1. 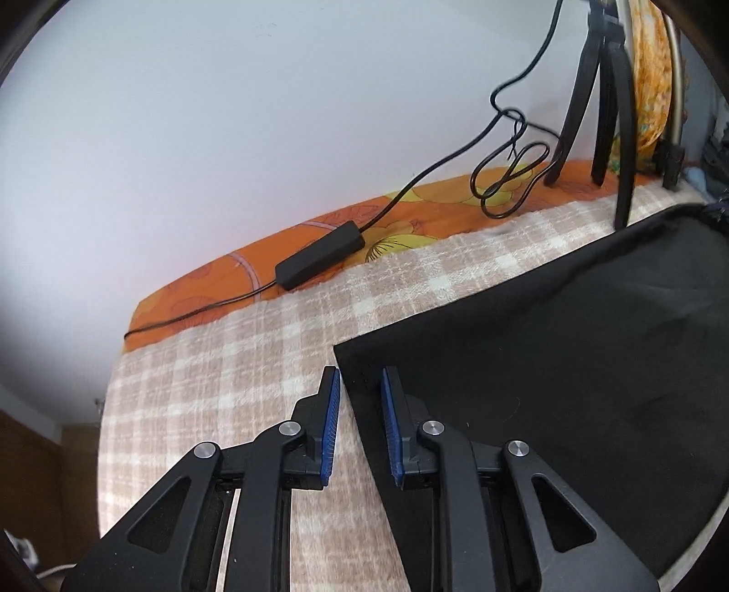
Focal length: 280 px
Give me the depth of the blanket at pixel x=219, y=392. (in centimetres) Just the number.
16.5
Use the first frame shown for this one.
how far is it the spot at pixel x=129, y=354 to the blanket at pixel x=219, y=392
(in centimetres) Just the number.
15.4
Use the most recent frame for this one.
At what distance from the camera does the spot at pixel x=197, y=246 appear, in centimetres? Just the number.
23.4
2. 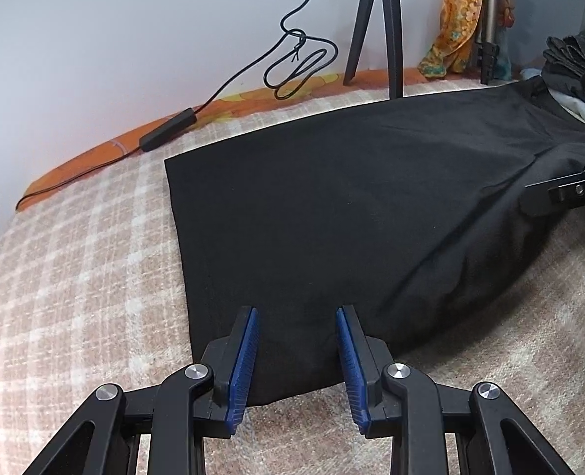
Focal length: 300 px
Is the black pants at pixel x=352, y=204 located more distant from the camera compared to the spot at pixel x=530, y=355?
Yes.
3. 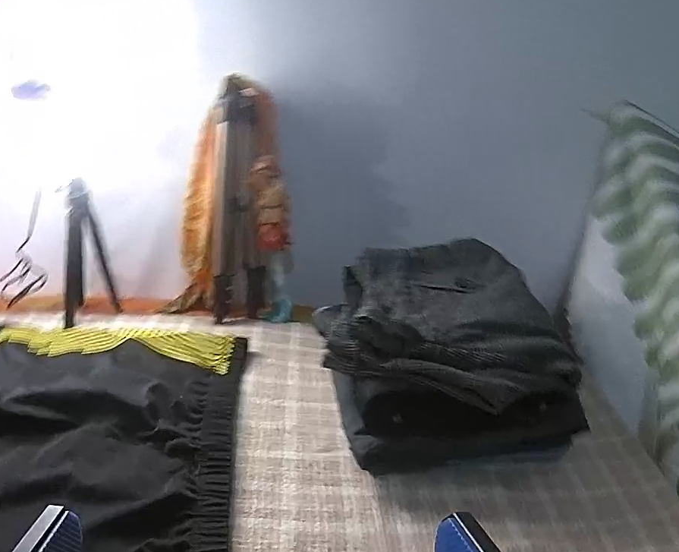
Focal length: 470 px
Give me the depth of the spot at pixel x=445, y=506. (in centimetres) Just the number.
32.3
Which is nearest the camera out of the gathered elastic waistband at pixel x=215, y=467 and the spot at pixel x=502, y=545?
spot at pixel x=502, y=545
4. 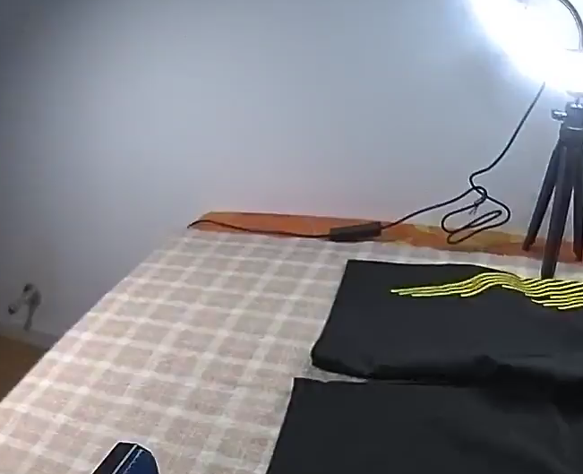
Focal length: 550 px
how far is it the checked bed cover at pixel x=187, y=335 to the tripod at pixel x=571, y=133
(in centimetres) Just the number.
47.9
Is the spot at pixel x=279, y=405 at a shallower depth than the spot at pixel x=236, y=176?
Yes.
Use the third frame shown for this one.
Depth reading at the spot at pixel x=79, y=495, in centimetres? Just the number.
29.0
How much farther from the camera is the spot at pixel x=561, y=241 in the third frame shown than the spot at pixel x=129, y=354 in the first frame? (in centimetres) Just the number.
44.8
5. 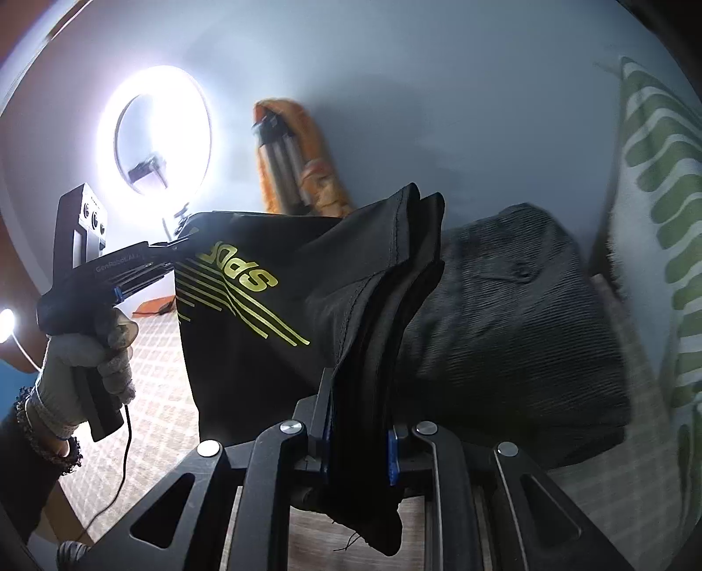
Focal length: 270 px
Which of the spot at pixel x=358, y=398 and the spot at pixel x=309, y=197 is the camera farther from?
spot at pixel x=309, y=197
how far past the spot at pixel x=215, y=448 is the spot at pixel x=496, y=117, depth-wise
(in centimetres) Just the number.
19.6
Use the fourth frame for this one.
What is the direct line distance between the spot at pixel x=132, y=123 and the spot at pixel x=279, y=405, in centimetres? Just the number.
56.3
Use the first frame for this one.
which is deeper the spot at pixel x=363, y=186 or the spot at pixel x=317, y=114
spot at pixel x=363, y=186
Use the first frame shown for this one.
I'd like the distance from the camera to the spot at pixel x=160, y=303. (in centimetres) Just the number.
24.4
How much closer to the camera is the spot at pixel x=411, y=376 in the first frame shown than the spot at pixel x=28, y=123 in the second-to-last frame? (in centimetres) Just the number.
78.5
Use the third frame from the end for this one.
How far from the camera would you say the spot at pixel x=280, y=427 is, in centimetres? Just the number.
41.5
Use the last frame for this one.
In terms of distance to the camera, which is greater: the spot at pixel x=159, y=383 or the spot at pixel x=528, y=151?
spot at pixel x=159, y=383
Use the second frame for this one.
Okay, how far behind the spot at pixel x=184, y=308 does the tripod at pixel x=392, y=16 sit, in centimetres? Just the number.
8.1
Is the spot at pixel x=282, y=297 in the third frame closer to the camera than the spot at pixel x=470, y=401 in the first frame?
No.
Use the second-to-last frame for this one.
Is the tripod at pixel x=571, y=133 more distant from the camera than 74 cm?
No.
